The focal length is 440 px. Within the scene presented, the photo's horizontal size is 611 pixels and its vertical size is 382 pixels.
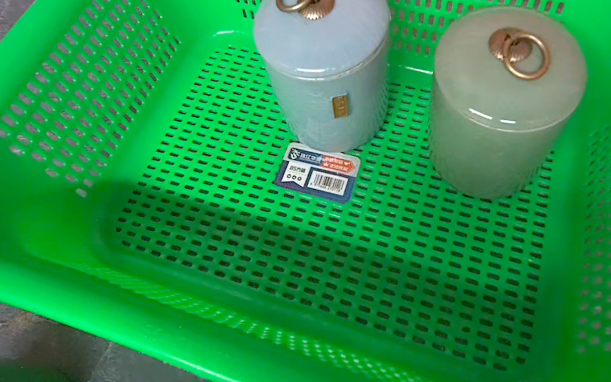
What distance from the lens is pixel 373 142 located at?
31.1cm

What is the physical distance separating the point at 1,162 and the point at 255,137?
0.147m

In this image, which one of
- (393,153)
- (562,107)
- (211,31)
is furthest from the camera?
(211,31)

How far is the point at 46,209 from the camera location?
289 mm

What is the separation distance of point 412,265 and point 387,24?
0.138m

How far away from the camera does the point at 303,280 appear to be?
0.278m

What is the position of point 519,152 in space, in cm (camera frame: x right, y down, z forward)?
(11.6, -1.9, 22.1)

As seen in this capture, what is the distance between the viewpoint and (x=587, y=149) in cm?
26.4

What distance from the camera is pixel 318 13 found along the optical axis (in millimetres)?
239

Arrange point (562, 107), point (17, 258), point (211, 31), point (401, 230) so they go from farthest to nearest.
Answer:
point (211, 31), point (401, 230), point (17, 258), point (562, 107)

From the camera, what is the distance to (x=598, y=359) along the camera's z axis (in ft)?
0.652

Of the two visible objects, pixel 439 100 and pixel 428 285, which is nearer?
pixel 439 100

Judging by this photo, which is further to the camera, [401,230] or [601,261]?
[401,230]

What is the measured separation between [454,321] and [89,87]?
0.270 metres

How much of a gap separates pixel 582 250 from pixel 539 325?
4.8 centimetres

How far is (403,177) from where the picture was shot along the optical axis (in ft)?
0.972

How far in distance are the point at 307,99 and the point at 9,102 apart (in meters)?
0.165

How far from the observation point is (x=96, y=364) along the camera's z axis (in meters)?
0.286

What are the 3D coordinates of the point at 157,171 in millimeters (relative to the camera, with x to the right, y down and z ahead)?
(-103, -14, 330)

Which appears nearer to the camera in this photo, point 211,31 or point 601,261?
point 601,261

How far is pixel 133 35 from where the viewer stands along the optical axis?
325 mm

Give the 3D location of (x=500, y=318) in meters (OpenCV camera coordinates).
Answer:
(0.115, 0.070, 0.246)

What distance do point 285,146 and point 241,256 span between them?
80 mm
